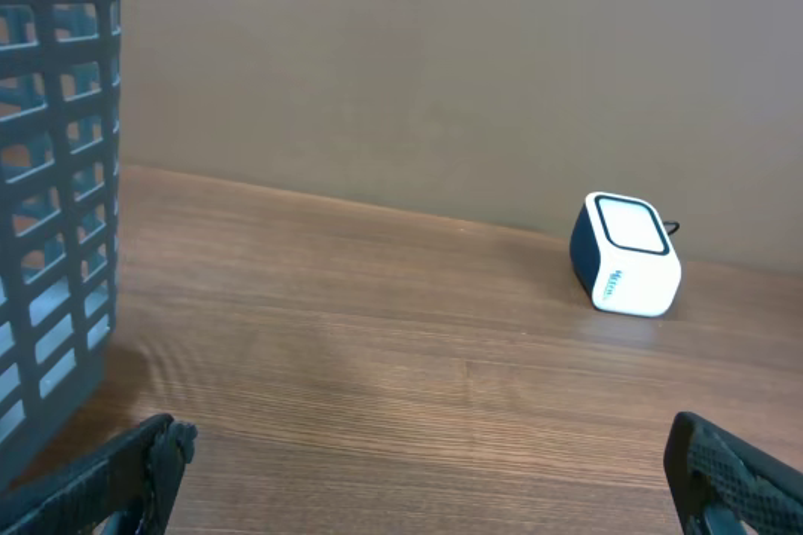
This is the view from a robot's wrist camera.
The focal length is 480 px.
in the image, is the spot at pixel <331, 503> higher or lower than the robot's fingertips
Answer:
lower
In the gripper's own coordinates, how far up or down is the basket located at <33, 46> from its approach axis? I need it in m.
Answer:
up by 0.068 m
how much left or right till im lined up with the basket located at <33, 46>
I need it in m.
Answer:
left by 0.139 m
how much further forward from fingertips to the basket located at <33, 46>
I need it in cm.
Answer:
11.7 cm
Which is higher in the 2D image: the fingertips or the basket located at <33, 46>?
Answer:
the basket located at <33, 46>
